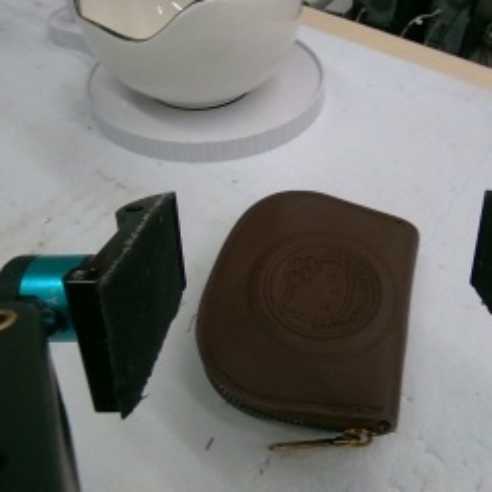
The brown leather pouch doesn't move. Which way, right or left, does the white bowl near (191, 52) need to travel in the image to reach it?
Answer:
right
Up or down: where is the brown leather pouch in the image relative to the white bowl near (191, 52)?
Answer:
down
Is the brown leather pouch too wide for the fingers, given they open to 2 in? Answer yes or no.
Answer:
Yes.
